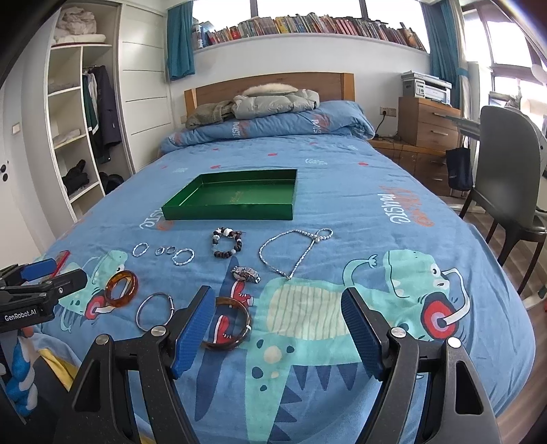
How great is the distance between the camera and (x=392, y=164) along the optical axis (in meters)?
0.757

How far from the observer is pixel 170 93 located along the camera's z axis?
1.608 metres

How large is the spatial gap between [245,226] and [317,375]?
28.9 centimetres

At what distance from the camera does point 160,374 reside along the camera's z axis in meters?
0.048

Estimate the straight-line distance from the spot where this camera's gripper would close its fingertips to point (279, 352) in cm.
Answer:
11.5

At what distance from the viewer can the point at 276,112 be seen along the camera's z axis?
126.6 cm

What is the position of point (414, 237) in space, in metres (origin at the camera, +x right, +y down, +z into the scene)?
(0.247, 0.007, 0.326)

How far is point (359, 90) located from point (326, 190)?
163.9 cm

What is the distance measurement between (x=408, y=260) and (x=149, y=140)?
2.018m

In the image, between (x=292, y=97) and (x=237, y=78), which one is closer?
(x=292, y=97)

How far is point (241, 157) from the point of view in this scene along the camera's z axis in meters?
0.869

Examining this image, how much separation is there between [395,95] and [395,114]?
0.194 metres

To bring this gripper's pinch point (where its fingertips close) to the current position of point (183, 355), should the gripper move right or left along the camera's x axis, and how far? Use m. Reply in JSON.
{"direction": "left", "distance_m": 0.037}

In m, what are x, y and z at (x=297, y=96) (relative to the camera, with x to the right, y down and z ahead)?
(0.132, -0.975, 1.267)

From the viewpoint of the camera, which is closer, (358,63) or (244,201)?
(244,201)

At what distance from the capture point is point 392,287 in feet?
0.819

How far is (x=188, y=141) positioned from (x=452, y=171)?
6.744ft

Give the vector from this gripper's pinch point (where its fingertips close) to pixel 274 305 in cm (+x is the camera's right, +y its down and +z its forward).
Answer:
(-0.6, 5.4, 12.3)

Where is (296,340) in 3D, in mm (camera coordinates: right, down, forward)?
(19, 117, 209)

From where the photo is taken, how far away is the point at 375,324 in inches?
2.96

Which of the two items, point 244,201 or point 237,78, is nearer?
point 244,201

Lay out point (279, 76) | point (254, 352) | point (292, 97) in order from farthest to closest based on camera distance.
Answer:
point (279, 76) → point (292, 97) → point (254, 352)

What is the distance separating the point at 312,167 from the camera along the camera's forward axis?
2.263 ft

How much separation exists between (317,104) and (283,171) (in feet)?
3.529

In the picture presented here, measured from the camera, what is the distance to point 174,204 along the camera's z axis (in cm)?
47.8

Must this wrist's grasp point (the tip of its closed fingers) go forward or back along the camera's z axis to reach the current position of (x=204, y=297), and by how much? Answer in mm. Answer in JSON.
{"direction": "back", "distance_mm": 34}

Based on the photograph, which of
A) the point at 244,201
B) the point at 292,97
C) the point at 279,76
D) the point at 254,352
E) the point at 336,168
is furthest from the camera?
the point at 279,76
